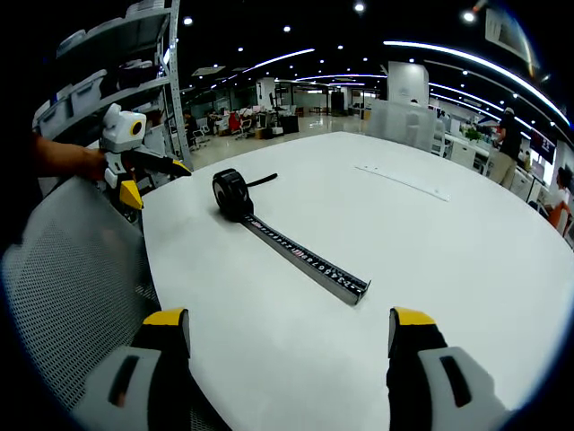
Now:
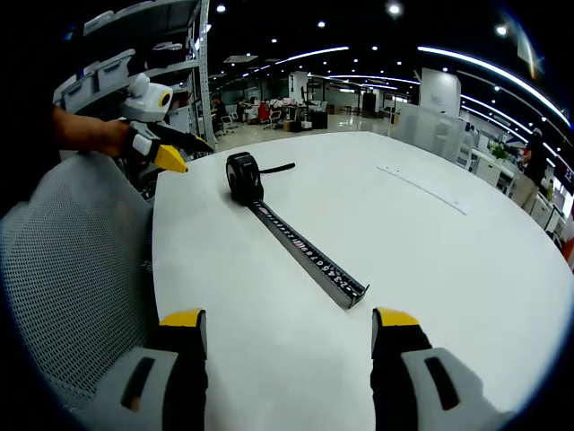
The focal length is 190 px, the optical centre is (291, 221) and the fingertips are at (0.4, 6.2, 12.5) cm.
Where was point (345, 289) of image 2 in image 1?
[350, 288]
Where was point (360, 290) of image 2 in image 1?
[363, 286]
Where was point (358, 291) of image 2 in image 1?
[362, 287]
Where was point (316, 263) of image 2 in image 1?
[318, 268]
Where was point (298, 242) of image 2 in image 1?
[296, 251]
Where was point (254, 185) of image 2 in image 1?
[243, 200]
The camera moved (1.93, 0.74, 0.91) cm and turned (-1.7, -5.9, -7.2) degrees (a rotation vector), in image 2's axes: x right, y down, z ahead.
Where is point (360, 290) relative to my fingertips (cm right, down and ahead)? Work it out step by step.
Match in image 1: (363, 286)
Lens distortion: small
With the camera's turn undone = (363, 286) rotated by (1.7, 5.9, 7.2) degrees = (377, 292)
Shift in x = 377 − 360 = 17 px
Pixels from centre = 377 − 291 = 86 px
Depth = (focal length × move right − pixels from centre × move ahead) ÷ shift = (190 × 1.93 − 86 × 0.91) ÷ 17 = (366.7 − 78.26) ÷ 17 = 288.44 ÷ 17 = 17.0 cm
Right of the camera ≈ 6.9 cm
Down from the camera ≈ 6.8 cm
From the fingertips = (right, down, depth) − fingertips = (6.9, 6.8, 17.0) − (0.4, 6.2, 12.5) = (6.5, 0.6, 4.5) cm
Between the fingers? no
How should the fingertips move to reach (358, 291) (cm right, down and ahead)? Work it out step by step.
Match in image 1: (362, 287)
Lens distortion: small
With the camera's turn undone = (362, 287) rotated by (1.7, 5.9, 7.2) degrees = (375, 293)
Shift in x = 375 − 358 = 17 px
Pixels from centre = 375 − 291 = 84 px
Depth = (focal length × move right − pixels from centre × move ahead) ÷ shift = (190 × 1.93 − 84 × 0.91) ÷ 17 = (366.7 − 76.44) ÷ 17 = 290.26 ÷ 17 = 17.1 cm
Right of the camera ≈ 6.7 cm
Down from the camera ≈ 6.8 cm
From the fingertips = (right, down, depth) − fingertips = (6.7, 6.8, 17.1) − (0.4, 6.2, 12.5) = (6.3, 0.6, 4.6) cm
Between the fingers? no
